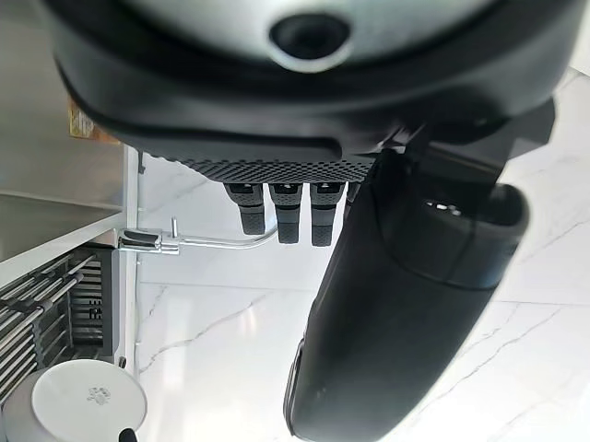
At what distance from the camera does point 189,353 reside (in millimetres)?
678

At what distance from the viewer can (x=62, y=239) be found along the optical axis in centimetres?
31.6

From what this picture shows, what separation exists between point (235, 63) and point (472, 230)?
52 millimetres

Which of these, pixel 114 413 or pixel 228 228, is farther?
pixel 228 228

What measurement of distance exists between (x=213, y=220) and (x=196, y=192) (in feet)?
0.233

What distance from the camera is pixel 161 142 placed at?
0.205 feet

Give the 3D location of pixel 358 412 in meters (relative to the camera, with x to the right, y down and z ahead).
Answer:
(0.013, 0.047, 0.073)

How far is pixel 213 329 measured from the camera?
0.682m

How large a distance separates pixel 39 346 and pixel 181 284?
26.9cm

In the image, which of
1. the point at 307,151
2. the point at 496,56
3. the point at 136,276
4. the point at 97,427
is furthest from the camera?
the point at 136,276

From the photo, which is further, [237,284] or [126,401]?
[237,284]

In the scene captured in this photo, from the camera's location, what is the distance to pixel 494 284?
0.055 metres

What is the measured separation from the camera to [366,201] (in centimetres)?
6.1

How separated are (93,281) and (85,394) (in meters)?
0.203

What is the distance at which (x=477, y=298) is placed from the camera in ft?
0.182

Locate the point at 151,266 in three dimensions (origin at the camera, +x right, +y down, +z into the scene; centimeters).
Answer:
(-35.1, 7.6, 62.5)

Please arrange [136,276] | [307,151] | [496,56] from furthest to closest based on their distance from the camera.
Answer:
1. [136,276]
2. [307,151]
3. [496,56]

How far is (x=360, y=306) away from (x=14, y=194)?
2.121ft

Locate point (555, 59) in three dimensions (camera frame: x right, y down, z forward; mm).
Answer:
(41, -29, 45)

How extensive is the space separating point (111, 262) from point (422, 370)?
0.592 m

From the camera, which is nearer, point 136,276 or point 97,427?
point 97,427

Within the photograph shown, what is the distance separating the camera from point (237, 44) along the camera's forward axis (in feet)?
0.157

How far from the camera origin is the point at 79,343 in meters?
0.513
